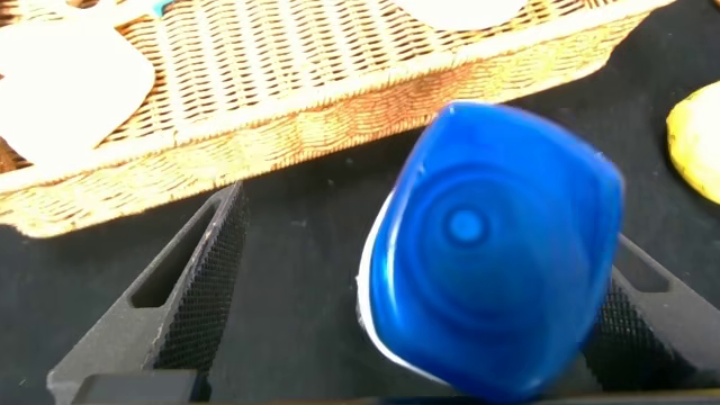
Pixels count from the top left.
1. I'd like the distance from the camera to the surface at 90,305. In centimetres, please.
20.8
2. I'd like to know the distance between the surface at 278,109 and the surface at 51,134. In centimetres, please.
15.7
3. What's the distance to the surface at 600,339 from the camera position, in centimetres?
8.2
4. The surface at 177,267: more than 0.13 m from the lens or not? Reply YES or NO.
NO
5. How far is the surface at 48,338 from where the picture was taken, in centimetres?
20.4
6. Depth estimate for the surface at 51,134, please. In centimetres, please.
21.6
